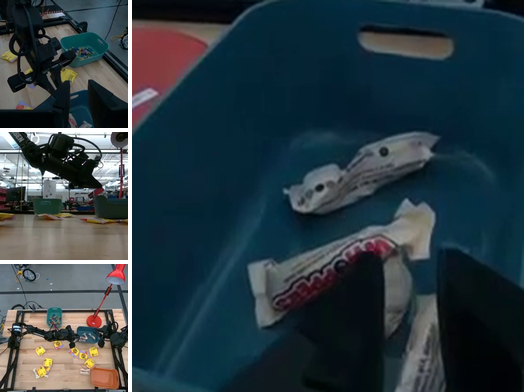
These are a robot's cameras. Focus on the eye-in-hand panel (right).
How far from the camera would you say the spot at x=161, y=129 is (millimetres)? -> 215 millimetres
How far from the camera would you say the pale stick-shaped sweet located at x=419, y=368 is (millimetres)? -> 194 millimetres
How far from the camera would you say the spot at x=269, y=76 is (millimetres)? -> 276 millimetres
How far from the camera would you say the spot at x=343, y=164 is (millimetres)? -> 296 millimetres
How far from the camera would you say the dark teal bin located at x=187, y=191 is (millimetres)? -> 233 millimetres
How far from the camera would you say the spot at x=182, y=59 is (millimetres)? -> 344 millimetres
